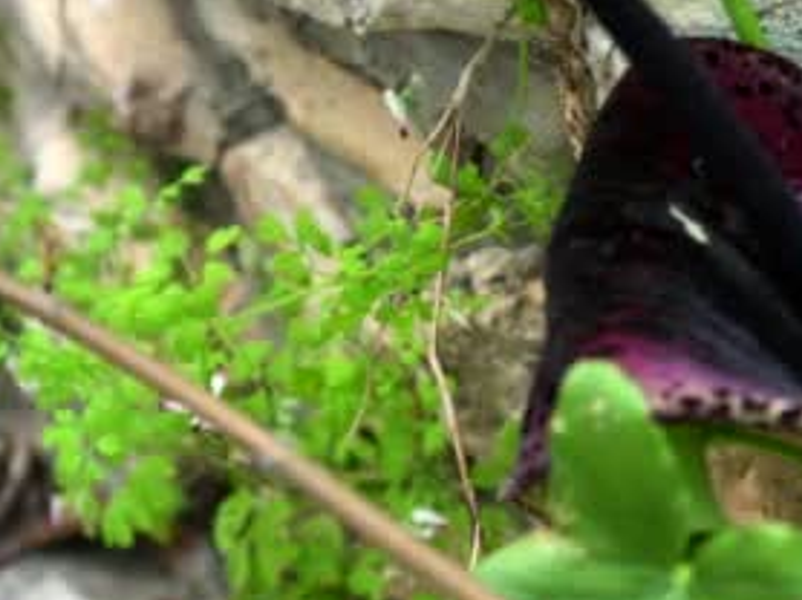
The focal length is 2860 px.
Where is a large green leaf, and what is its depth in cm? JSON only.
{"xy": [621, 471], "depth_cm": 61.2}
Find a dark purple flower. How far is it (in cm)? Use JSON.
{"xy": [714, 209], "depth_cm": 69.9}
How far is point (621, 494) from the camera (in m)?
0.615
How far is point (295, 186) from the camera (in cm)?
104.3
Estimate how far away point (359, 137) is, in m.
1.005
